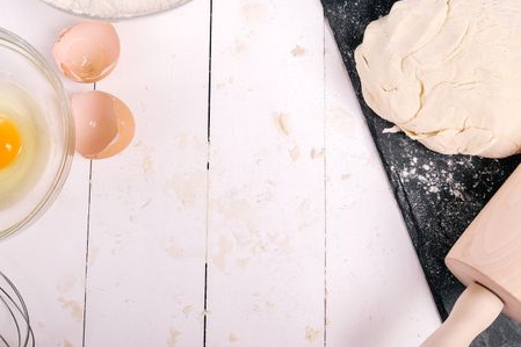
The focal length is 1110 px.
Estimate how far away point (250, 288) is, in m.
0.760
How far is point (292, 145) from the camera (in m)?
0.765
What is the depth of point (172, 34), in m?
0.770
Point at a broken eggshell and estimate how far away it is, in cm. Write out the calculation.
Pixel: (101, 124)
Opposite edges: (88, 92), (113, 156)
Size in the image = √((113 − 88)² + (156 − 92)²) = 69 px
Actual size ≈ 4.6 cm
Distance = focal length × actual size ÷ size in the image = 1110 × 4.6 ÷ 69 = 74.0 cm
